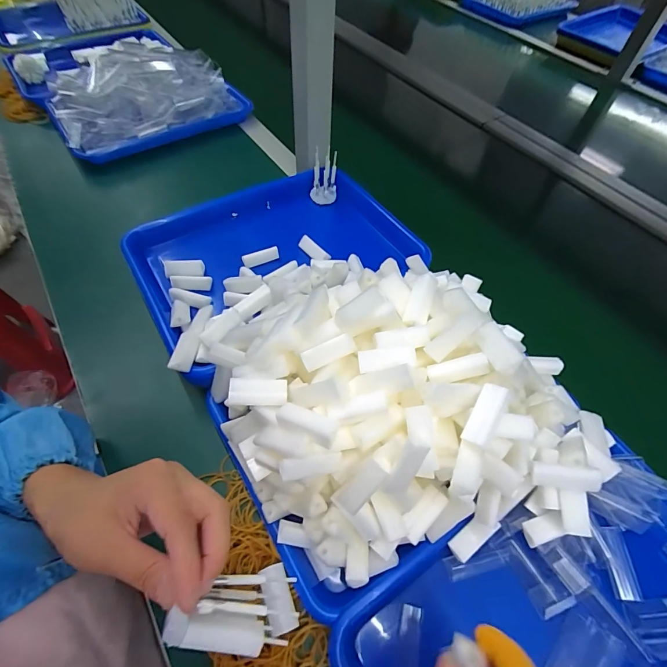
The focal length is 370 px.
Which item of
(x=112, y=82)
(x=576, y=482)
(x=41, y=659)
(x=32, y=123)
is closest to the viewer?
(x=41, y=659)

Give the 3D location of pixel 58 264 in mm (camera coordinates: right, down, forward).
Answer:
(-568, -143, 764)

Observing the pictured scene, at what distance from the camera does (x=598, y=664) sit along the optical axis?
28.9cm

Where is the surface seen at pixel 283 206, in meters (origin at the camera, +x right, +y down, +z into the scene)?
(-0.077, -0.194, 0.566)

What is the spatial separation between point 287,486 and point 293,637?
11.7 centimetres

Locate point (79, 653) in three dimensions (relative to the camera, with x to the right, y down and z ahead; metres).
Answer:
(-0.167, 0.210, 0.243)

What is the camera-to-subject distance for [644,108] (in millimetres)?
1057

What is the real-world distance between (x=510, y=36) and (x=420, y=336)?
4.940 feet

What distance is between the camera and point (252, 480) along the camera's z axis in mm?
329

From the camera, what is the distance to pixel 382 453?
270 mm

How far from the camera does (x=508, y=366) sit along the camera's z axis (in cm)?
27.2

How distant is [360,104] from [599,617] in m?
1.189

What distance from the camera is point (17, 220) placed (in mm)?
1546

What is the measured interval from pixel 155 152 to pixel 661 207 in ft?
3.182

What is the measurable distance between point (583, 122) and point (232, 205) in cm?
115.4

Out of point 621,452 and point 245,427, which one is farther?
point 621,452

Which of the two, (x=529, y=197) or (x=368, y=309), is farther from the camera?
(x=529, y=197)

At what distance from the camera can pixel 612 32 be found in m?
1.212

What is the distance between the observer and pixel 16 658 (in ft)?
0.690

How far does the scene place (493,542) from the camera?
32.9 cm

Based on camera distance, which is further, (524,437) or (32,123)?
(32,123)

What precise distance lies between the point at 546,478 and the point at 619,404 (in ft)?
2.665

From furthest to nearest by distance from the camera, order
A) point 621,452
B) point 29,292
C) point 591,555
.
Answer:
1. point 29,292
2. point 621,452
3. point 591,555
